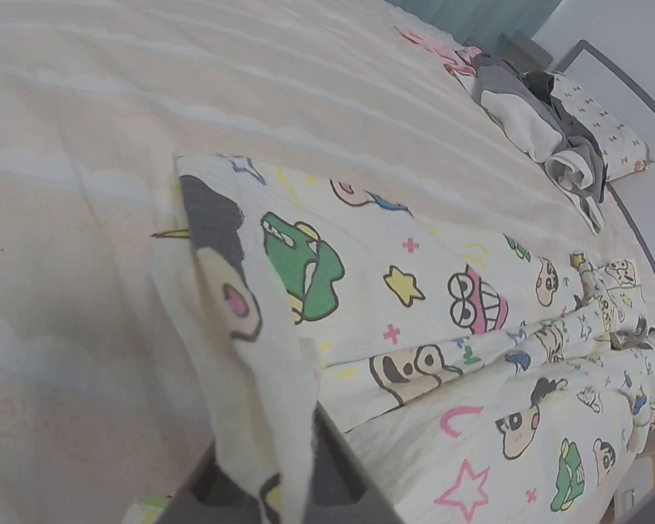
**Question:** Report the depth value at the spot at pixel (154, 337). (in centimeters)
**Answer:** The spot at pixel (154, 337) sits about 8.7 cm away.

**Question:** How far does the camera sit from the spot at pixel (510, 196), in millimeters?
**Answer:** About 304 mm.

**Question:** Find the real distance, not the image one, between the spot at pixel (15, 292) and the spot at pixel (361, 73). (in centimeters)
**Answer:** roughly 34.7 cm

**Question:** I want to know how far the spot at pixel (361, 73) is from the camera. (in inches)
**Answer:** I'd say 11.4 in.

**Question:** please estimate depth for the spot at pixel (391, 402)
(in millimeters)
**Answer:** I'd say 103 mm.

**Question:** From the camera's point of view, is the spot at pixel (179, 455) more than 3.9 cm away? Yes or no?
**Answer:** yes

